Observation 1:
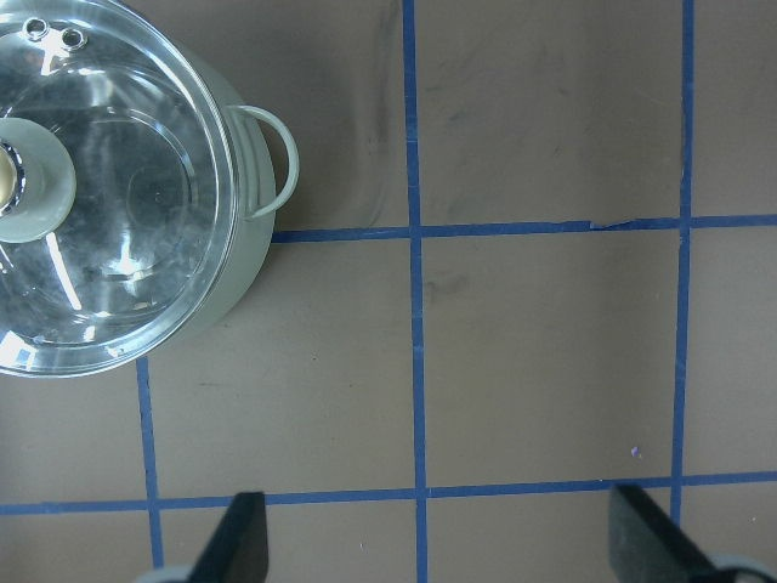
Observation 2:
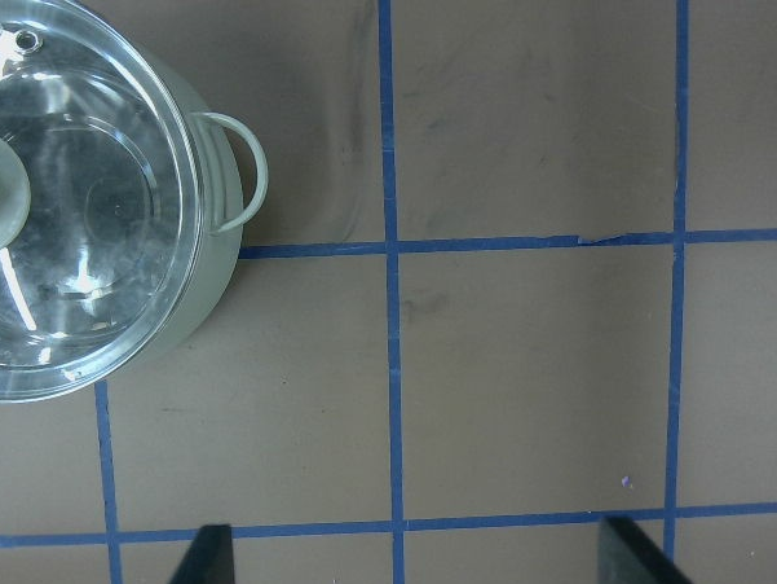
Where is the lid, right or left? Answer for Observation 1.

left

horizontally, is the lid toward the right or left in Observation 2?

left

